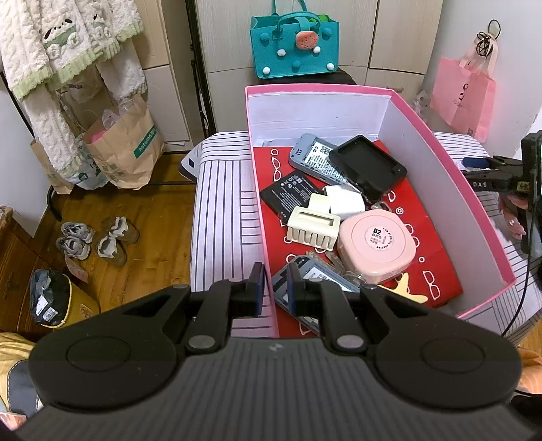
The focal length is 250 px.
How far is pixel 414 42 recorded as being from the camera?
834 millimetres

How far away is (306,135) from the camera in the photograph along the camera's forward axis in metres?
0.335

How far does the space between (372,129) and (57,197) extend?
1.615 metres

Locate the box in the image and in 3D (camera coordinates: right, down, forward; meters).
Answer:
[450, 190], at (0.186, -0.021, 0.218)

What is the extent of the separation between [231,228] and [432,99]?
1.080 meters

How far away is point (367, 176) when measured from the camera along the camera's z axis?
0.934ft

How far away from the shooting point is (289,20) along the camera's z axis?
649 mm

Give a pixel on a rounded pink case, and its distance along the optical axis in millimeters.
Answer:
(376, 246), 225 millimeters

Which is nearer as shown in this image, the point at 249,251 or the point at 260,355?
the point at 260,355

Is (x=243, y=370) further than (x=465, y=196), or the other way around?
(x=465, y=196)

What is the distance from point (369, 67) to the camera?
0.955 m

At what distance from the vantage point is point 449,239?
225mm

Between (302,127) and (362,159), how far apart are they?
0.307ft

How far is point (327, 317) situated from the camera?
0.234 feet

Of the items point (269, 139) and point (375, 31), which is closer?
point (269, 139)

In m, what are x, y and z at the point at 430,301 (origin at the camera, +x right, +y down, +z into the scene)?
(0.156, 0.090, 0.205)

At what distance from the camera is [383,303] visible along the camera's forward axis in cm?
7.5

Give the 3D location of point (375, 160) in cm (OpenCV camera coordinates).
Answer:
(12.8, -6.4, 29.9)

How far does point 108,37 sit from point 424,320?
103.9 cm
